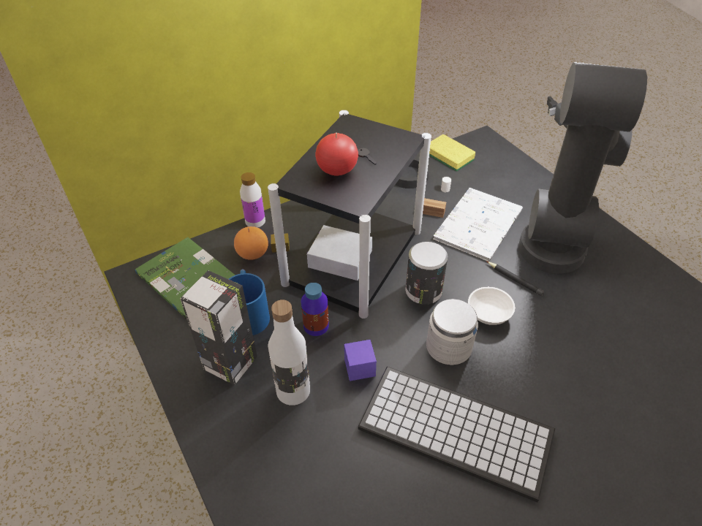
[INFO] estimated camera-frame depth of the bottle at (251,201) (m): 1.28
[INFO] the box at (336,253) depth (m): 1.20
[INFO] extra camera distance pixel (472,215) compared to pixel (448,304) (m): 0.29
